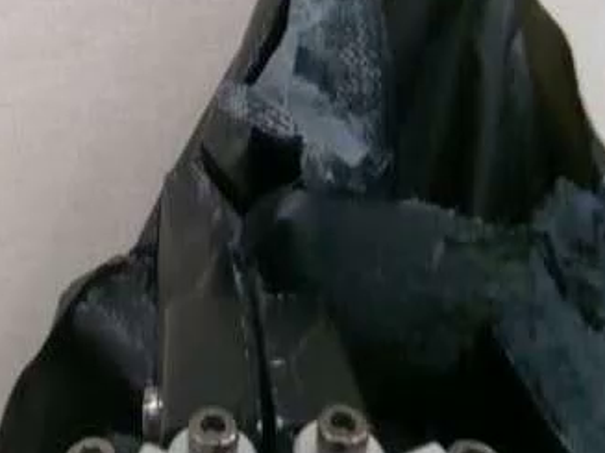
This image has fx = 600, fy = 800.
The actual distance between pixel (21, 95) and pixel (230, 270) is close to 12 cm.
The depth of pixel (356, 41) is 14 cm.
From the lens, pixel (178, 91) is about 23 cm away.
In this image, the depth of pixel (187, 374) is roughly 10 cm.
